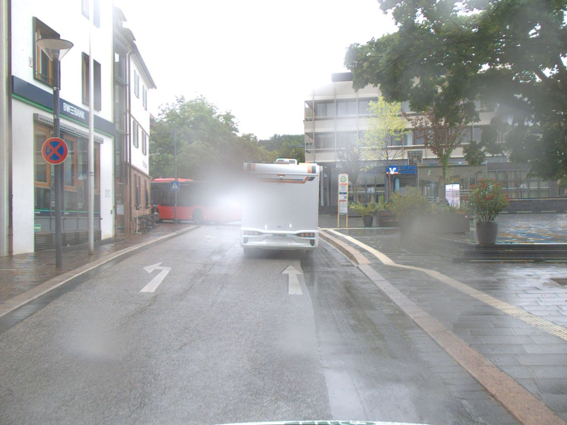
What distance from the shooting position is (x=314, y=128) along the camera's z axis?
215ft

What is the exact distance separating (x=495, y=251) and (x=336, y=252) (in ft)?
18.1

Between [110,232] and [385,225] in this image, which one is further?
[385,225]

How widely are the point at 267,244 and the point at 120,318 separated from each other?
8.38 meters

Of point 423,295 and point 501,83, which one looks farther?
point 501,83

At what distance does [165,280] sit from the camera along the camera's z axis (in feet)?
37.3

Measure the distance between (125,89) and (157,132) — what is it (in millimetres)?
34797

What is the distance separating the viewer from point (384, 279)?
11.8 metres

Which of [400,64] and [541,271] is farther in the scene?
[541,271]

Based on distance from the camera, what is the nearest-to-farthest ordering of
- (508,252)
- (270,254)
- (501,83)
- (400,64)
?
(400,64) < (501,83) < (508,252) < (270,254)

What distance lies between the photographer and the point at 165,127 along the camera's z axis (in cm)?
6013

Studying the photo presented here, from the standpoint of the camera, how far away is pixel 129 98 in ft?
91.2

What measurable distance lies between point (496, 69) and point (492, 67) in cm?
11

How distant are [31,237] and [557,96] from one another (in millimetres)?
14460

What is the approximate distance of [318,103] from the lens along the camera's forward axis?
67231 mm

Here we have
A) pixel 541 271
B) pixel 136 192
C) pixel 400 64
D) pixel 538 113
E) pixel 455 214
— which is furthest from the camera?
pixel 136 192

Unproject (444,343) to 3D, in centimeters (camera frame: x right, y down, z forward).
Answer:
(182, 141, 644)

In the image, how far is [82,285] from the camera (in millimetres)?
10781

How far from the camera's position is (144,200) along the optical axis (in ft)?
108

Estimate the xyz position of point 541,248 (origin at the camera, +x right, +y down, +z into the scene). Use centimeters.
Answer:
(678, 91, 1486)

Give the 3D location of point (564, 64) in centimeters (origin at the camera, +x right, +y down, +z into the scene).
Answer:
(515, -259, 1032)

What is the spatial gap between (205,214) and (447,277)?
94.4 feet

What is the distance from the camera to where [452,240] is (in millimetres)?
18070
